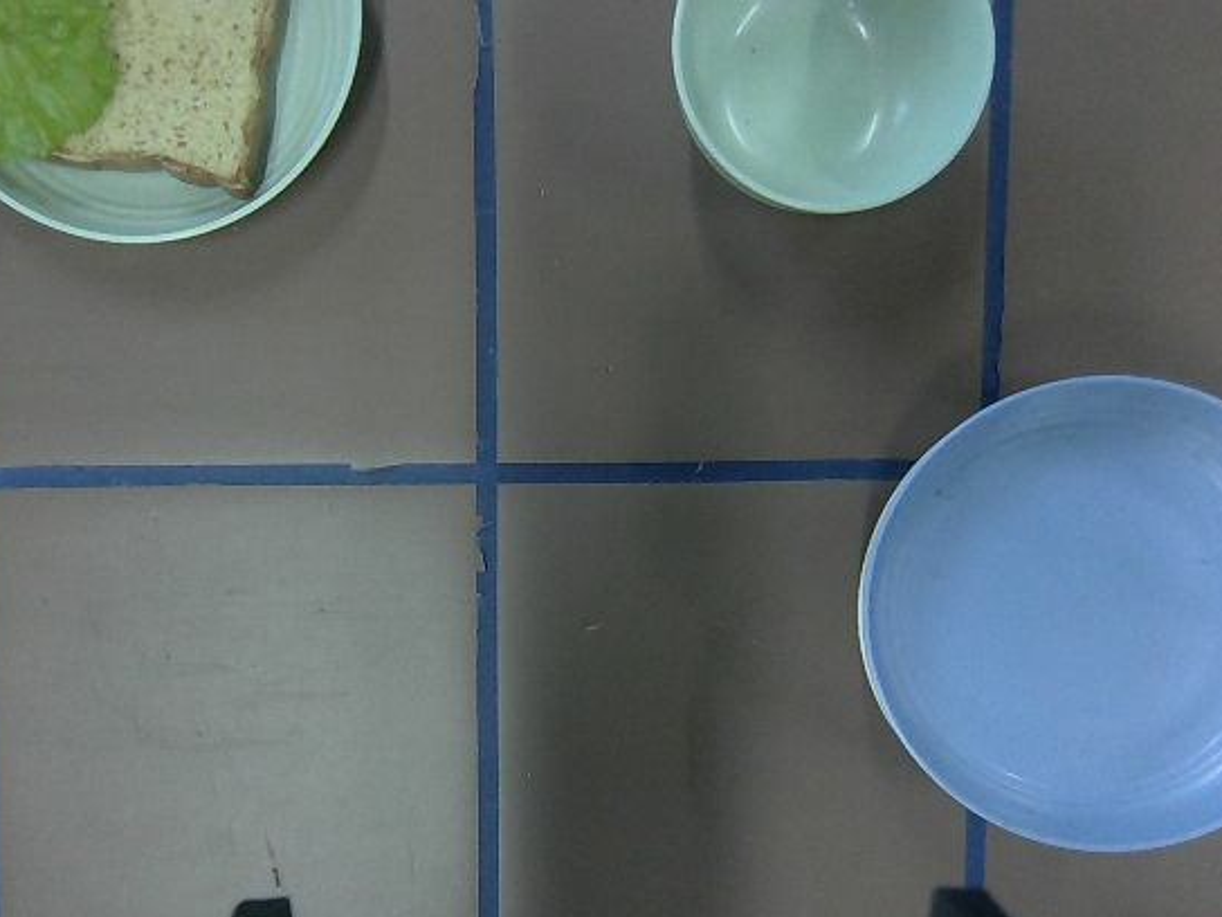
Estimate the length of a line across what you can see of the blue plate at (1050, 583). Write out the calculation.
Physical size ≈ 21.0 cm
Opposite edges: (1047, 385), (1047, 841)
Size in the image = 841 - 385 = 456 px
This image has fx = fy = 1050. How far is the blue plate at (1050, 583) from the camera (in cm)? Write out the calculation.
Depth = focal length * physical size / size in the image = 1050 * 21.0 / 456 = 48.4 cm
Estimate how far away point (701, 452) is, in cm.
50.2
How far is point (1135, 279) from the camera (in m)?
0.497
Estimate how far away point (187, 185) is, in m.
0.478
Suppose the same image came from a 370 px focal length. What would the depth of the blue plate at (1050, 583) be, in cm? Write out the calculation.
Depth = focal length * physical size / size in the image = 370 * 21.0 / 456 = 17.0 cm
